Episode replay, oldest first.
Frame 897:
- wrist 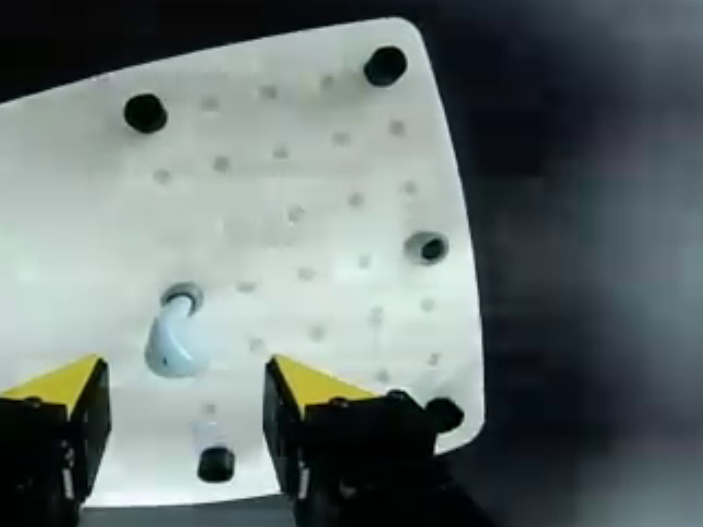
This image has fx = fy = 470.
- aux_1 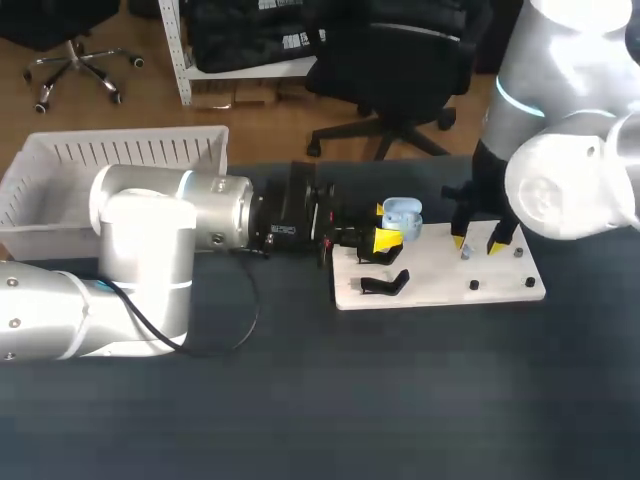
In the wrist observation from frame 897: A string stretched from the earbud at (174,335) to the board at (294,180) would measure 6.3 cm.
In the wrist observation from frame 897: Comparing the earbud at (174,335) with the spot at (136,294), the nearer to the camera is the earbud at (174,335).
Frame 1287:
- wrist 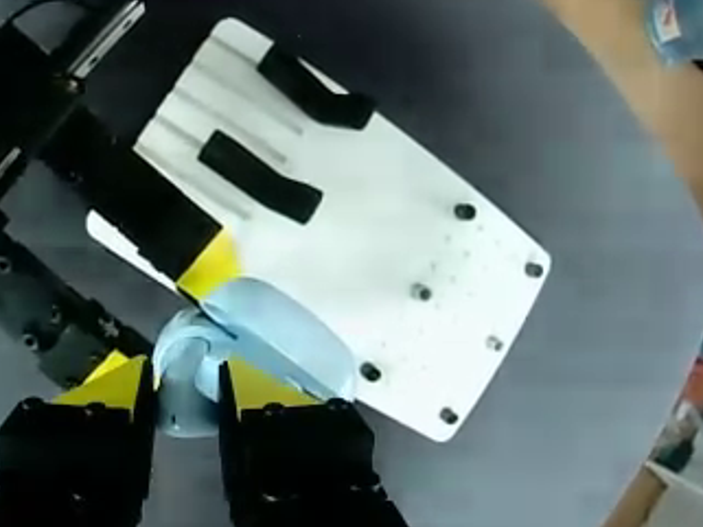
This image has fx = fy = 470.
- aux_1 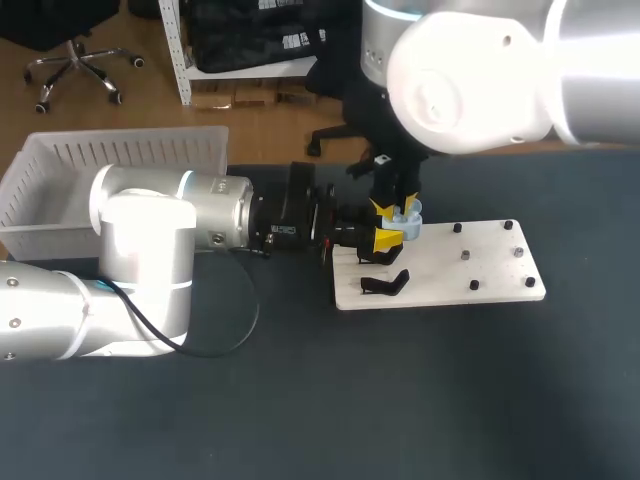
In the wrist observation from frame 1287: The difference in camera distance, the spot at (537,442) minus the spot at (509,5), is 5.7 cm.
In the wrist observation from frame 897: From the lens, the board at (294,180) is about 14.7 cm away.
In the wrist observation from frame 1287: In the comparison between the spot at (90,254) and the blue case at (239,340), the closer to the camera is the blue case at (239,340).
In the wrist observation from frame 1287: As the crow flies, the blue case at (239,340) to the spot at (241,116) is 17.6 cm.
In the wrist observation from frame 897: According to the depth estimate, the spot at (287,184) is 14.6 cm from the camera.
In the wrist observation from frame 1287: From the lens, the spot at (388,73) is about 29.2 cm away.
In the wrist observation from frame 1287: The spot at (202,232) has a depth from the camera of 11.6 cm.
